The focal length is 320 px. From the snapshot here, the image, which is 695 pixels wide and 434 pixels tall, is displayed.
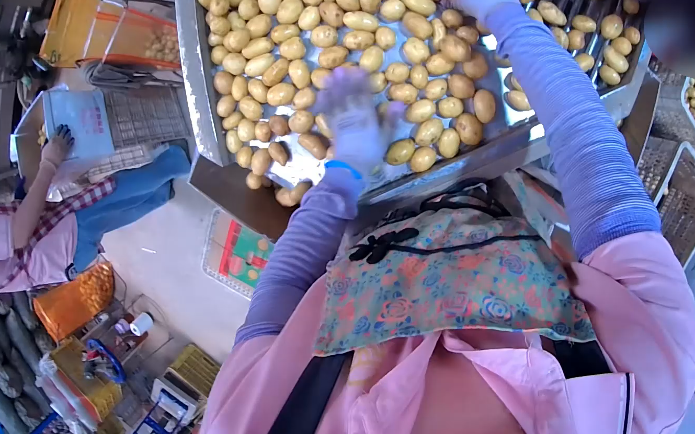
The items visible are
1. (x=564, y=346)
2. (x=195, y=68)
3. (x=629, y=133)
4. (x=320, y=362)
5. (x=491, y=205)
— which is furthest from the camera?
(x=629, y=133)

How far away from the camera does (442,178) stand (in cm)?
48.8

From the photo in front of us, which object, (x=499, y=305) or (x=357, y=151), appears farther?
(x=357, y=151)

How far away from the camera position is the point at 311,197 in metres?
0.454

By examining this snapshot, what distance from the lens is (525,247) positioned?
0.267m

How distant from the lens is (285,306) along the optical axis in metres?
0.349

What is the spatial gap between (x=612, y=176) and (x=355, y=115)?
36.1 cm

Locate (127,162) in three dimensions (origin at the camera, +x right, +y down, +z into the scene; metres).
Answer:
(-1.189, -0.269, 1.419)

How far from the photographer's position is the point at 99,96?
35.11 inches

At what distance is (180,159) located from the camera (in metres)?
1.561

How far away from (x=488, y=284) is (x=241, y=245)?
38.10 inches

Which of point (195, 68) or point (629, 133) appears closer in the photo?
point (195, 68)

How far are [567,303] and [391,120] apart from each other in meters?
0.358

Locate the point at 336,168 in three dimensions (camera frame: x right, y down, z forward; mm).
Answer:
(-16, -69, 453)

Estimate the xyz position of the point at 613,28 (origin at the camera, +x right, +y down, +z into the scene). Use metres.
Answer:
(0.472, -0.322, 0.342)

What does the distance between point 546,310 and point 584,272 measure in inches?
2.16

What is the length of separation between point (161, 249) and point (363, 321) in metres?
2.025

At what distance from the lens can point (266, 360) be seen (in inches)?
9.46

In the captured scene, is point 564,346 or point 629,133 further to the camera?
point 629,133

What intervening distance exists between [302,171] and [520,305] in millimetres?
465

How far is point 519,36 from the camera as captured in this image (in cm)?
29.5

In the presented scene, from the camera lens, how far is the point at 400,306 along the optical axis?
0.248 m

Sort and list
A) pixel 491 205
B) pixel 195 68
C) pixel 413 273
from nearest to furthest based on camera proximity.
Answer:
pixel 413 273 < pixel 491 205 < pixel 195 68
